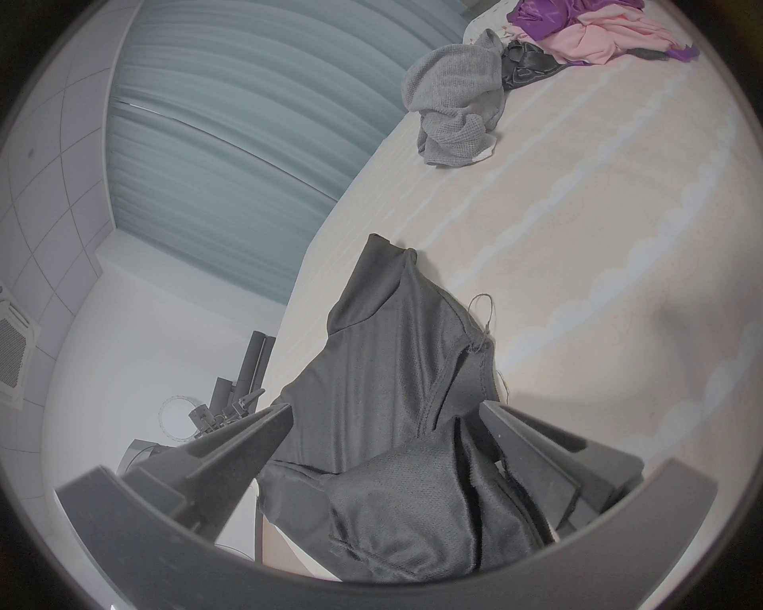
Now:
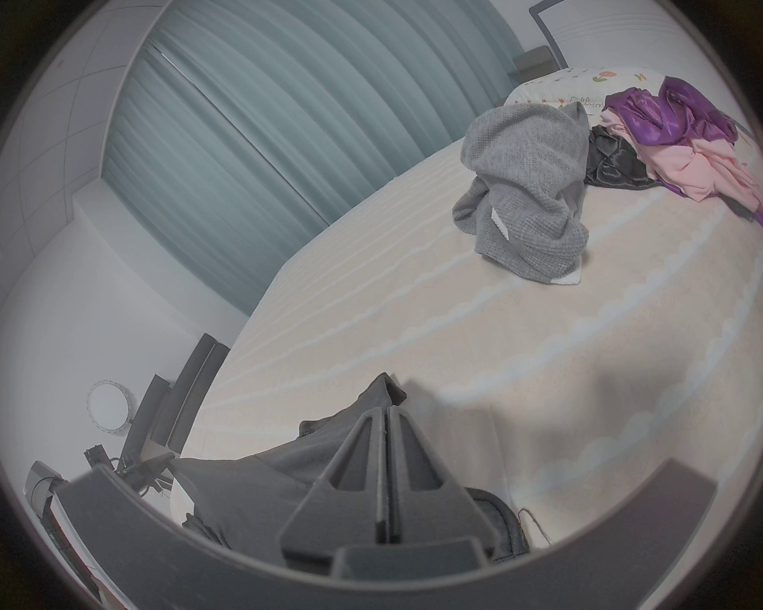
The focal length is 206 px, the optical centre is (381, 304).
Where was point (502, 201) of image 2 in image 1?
[427, 123]
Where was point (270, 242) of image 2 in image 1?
[291, 233]
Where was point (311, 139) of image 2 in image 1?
[299, 130]
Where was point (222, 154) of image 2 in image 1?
[225, 169]
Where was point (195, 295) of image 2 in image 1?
[238, 301]
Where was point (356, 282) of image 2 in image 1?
[363, 225]
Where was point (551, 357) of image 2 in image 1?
[472, 200]
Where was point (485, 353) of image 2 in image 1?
[436, 217]
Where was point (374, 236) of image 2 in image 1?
[372, 190]
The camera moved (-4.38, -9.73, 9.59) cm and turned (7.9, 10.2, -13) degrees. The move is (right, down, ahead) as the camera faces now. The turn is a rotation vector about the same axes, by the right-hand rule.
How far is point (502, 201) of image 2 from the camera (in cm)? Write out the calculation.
Match in image 1: (427, 123)
Lens distortion: too large to triangulate
Estimated depth ≈ 16.2 cm
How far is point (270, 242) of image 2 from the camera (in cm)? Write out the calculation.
Match in image 1: (291, 233)
Lens distortion: too large to triangulate
Estimated depth ≈ 153.5 cm
